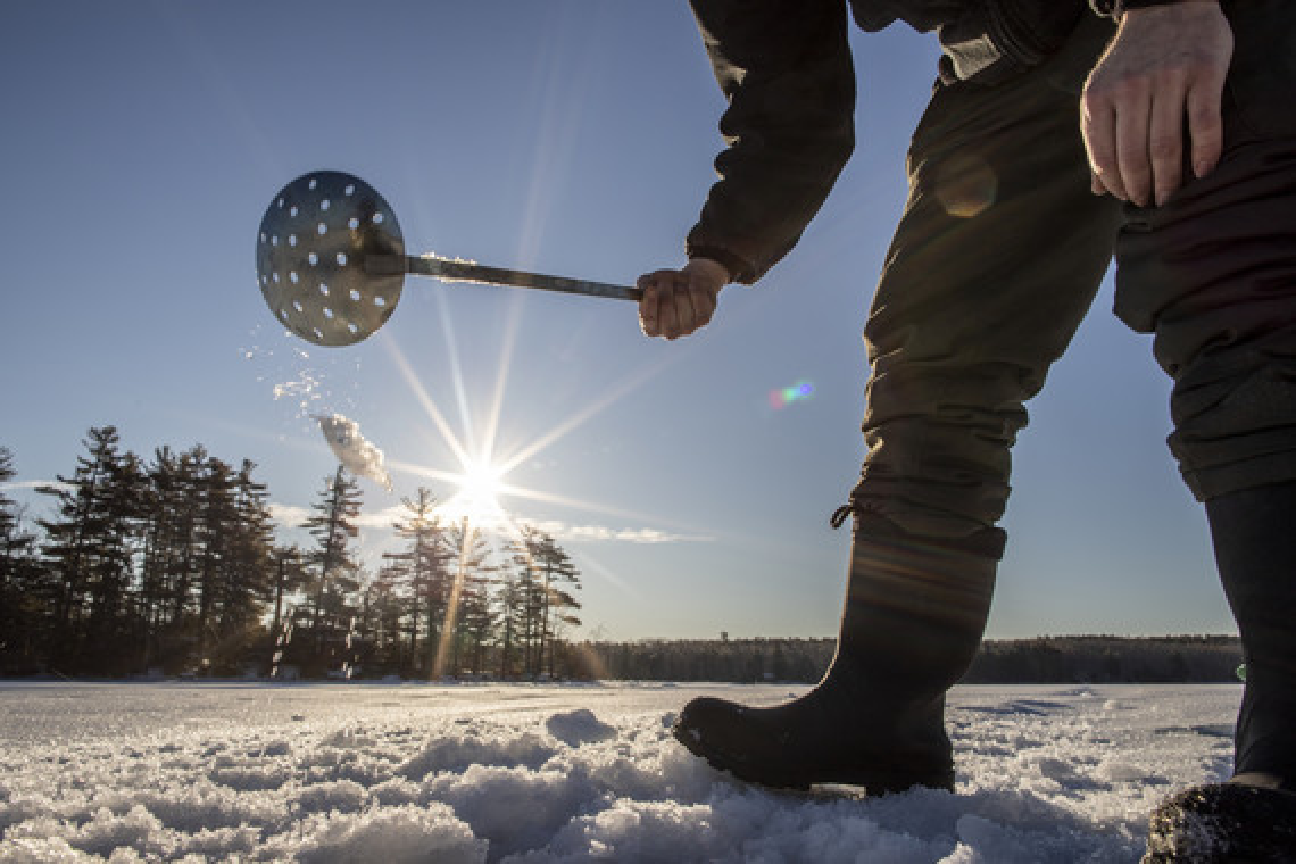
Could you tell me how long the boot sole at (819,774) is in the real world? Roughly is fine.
Roughly 258 millimetres at its longest.
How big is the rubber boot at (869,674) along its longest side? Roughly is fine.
Somewhere around 327 millimetres.
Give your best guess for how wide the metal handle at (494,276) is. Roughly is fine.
Just about 20 millimetres.
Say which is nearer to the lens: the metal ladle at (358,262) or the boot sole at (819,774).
Should be the boot sole.
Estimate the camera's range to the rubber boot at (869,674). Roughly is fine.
821 millimetres or so.
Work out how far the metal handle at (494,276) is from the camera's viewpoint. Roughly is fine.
It's about 1034 millimetres away.
